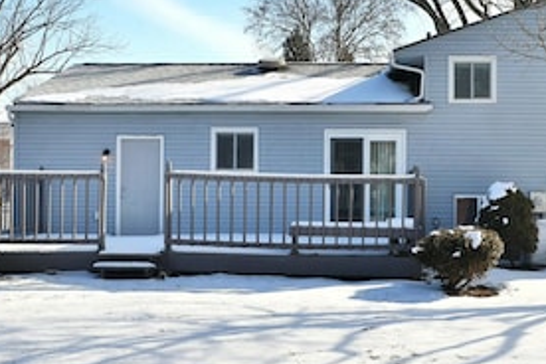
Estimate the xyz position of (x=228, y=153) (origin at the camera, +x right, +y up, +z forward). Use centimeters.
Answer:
(-84, 56, 1561)

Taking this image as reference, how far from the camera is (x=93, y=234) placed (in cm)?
1435

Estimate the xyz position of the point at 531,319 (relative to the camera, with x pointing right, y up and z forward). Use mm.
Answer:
(2732, -1458, 8227)

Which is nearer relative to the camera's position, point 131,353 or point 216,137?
point 131,353

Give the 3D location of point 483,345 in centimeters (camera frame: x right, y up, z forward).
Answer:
(187, -144, 693)

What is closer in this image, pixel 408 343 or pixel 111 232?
pixel 408 343

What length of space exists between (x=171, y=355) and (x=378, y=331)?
210 cm

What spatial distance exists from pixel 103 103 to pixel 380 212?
18.6ft

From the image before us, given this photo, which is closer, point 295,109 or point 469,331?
point 469,331

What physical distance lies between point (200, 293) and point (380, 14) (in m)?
30.2

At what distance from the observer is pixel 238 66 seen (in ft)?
63.4

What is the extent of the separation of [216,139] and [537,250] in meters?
6.37

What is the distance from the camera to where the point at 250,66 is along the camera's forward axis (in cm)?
1930

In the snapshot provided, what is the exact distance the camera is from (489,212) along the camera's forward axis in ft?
43.6

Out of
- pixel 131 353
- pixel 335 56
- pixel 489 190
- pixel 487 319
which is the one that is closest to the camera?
pixel 131 353

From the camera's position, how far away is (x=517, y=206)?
13.2m

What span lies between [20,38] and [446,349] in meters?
32.1

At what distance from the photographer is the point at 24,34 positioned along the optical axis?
35.5 metres

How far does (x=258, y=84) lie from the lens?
17.1 m

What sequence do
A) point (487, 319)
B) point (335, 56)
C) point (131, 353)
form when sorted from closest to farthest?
point (131, 353) → point (487, 319) → point (335, 56)

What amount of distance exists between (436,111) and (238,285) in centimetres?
671

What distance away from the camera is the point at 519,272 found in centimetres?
1284

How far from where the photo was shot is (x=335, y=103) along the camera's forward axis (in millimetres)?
15077
